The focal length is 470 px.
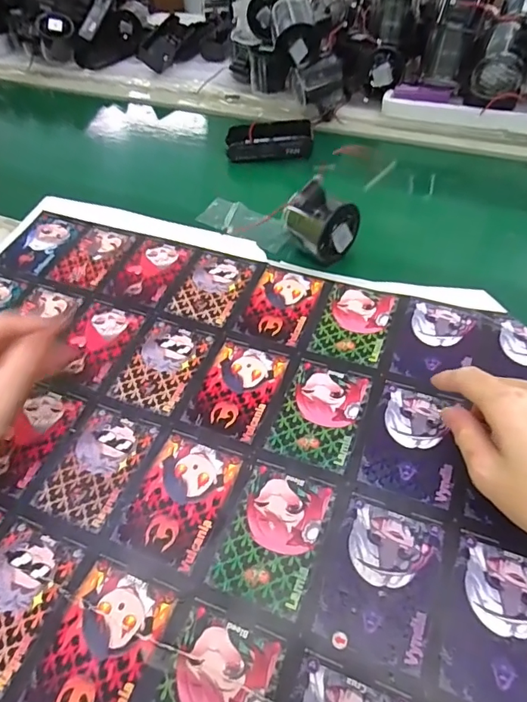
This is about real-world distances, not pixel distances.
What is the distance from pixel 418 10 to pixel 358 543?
2.075 feet

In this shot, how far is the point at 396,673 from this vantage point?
238 mm

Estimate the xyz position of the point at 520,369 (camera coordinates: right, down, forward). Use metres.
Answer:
(0.188, 0.013, 0.341)

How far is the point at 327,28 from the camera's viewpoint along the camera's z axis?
1.927ft

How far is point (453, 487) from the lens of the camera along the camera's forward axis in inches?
11.60

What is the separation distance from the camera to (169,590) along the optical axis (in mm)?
271

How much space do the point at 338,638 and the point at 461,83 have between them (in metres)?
0.609

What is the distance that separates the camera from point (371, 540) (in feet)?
0.919

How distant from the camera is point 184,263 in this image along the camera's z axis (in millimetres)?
446

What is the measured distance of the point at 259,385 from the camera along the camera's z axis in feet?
1.172

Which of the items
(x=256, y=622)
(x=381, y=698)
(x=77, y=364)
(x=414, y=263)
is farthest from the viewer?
(x=414, y=263)

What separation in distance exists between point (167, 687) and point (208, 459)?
0.128 m

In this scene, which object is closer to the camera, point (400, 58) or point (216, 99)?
point (400, 58)

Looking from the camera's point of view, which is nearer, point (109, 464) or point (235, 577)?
point (235, 577)

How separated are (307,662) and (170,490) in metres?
0.128

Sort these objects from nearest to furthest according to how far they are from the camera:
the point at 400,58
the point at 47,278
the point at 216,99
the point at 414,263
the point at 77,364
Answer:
the point at 77,364, the point at 47,278, the point at 400,58, the point at 216,99, the point at 414,263

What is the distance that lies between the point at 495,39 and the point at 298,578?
0.609m

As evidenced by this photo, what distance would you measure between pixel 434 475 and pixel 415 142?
46.5 cm

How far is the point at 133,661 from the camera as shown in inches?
9.86

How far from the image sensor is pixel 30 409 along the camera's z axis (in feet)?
1.164

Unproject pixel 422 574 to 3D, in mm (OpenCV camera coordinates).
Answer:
(91, 127, 266)

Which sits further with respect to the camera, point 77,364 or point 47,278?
point 47,278

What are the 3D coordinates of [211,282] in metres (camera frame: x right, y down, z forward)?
(-0.048, -0.063, 0.427)
